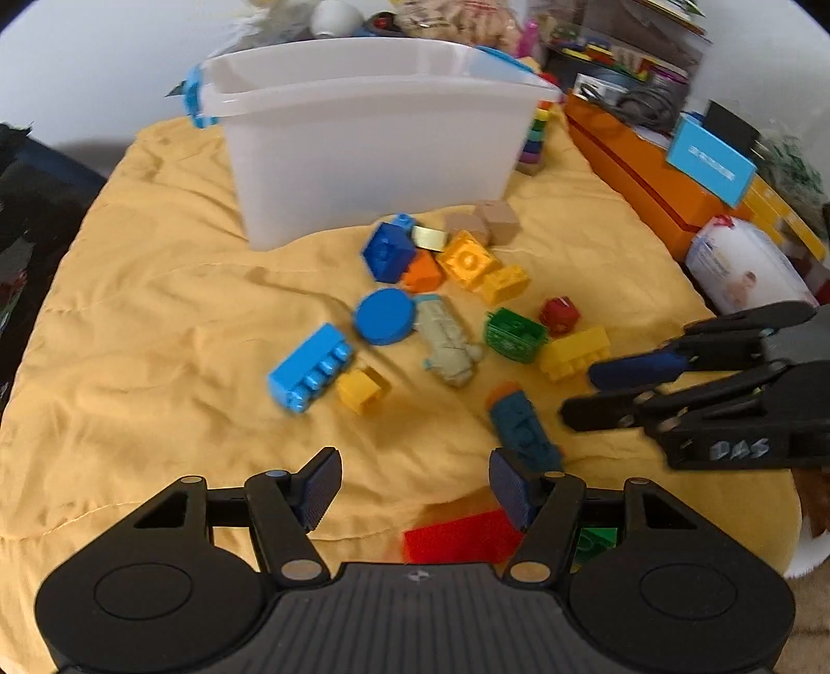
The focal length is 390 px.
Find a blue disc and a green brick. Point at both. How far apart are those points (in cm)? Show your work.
Blue disc: pixel (383, 316), depth ≈ 23.2 cm
Green brick: pixel (513, 334), depth ≈ 23.0 cm
Offset in the image plane ≈ 8.0 cm
Depth offset = 23.2 − 23.0 = 0.2 cm
Distance = √(offset in the image plane² + depth offset²) = √(8.0² + 0.2²) = 8.0 cm
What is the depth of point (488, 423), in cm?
20.7
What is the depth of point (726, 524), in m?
0.18
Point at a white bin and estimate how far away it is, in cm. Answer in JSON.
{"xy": [373, 145], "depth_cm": 22.3}
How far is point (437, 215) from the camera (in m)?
0.30
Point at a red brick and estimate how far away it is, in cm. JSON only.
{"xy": [461, 536], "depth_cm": 16.0}
